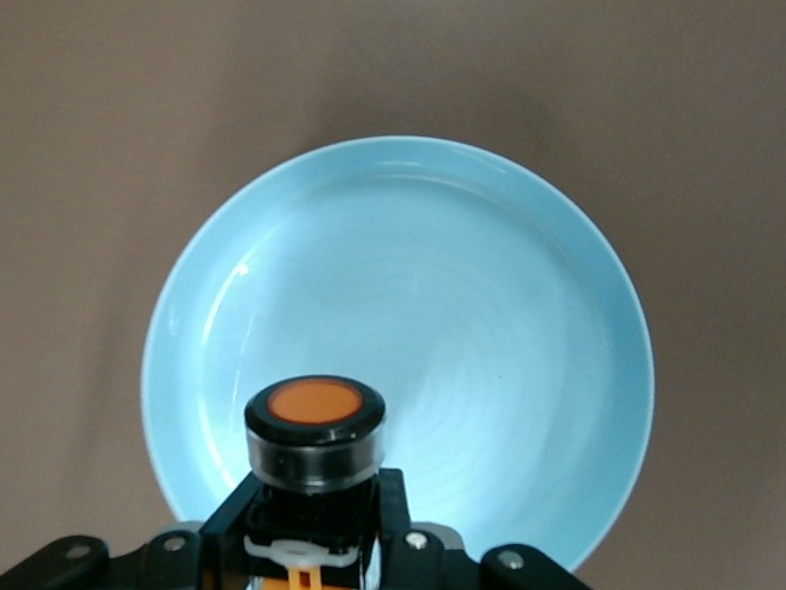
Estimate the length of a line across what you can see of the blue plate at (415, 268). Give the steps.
Physical span ≈ 18.1 cm
Opposite edges: (156, 308), (652, 374)
Span in the image = √((652 - 156)² + (374 - 308)²) = 500 px
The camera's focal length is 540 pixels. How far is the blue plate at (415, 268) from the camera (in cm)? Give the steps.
Depth = focal length · physical span / span in the image = 540 · 18.1 / 500 = 19.5 cm
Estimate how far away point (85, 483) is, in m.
0.220
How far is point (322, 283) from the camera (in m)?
0.204
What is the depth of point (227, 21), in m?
0.202
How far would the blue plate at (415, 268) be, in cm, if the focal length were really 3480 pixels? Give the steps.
Depth = focal length · physical span / span in the image = 3480 · 18.1 / 500 = 126.0 cm
